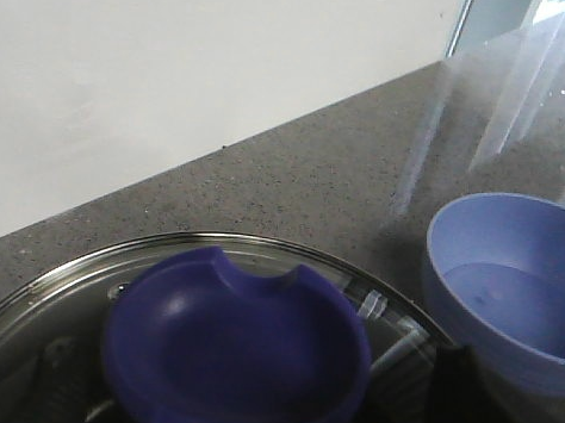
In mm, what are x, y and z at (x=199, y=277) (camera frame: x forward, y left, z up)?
(151, 21, -17)

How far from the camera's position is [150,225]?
43.8 centimetres

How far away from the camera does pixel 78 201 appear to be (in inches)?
17.41

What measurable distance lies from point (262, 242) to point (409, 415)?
8.4 centimetres

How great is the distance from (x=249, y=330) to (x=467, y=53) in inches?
27.87

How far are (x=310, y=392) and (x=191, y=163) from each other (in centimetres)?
39.1

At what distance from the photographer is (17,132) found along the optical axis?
371 millimetres

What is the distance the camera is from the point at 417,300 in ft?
1.375

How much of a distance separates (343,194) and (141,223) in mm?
173

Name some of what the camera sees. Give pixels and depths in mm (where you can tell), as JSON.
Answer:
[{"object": "glass lid", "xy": [11, 324]}, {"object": "dark blue knob", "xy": [237, 354], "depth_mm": 140}]

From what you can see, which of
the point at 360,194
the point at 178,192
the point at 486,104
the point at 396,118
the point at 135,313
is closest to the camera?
the point at 135,313

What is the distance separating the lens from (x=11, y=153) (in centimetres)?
37.6

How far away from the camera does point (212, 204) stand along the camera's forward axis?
18.44 inches

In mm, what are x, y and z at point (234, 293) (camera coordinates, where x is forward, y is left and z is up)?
(152, 13, -21)

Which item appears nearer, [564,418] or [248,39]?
[564,418]

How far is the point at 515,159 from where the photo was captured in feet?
1.933

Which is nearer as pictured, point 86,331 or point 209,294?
point 209,294

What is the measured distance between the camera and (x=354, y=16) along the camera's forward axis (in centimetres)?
56.2
